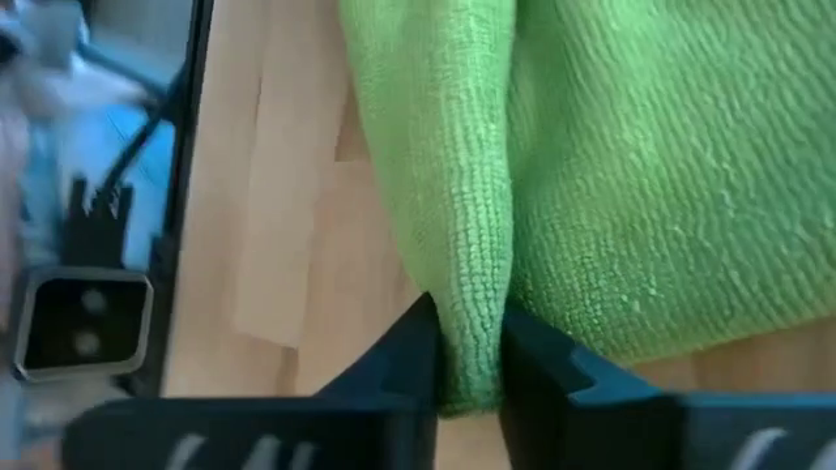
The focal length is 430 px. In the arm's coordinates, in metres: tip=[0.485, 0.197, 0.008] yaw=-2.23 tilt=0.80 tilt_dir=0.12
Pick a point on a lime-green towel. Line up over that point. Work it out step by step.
Lime-green towel: pixel (602, 131)
Spot straight below the gripper: (468, 309)
Error right in the picture: about 0.037 m
Error up in the picture: about 0.039 m
Picture right, in the arm's axes = (cos(yaw), sin(yaw)) = (cos(-2.23), sin(-2.23)) = (-0.612, -0.790)
Picture up, in the arm's axes = (-sin(yaw), cos(yaw)) = (0.790, -0.612)
Move = error right * picture right + error up * picture up = 0.037 * (-0.612, -0.790) + 0.039 * (0.790, -0.612) = (0.008, -0.053) m
New position = tip + move = (0.485, 0.197) + (0.008, -0.053) = (0.493, 0.144) m
Length of the move = sqrt(0.008^2 + (-0.053)^2) = 0.054 m
Already lined up (within 0.02 m)? 0.054 >= 0.02, so no
